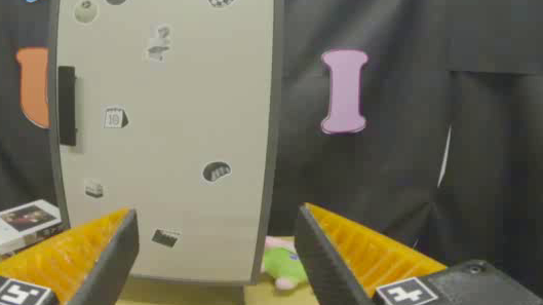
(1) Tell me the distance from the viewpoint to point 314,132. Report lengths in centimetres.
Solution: About 108.2 centimetres
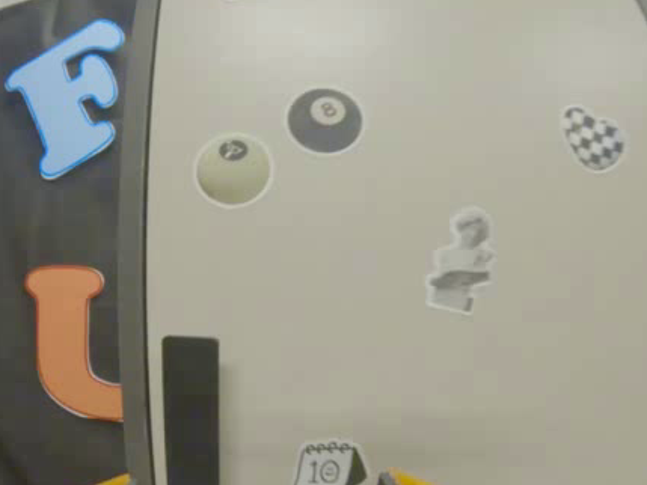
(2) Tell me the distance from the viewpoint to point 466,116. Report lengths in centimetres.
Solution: About 28.0 centimetres
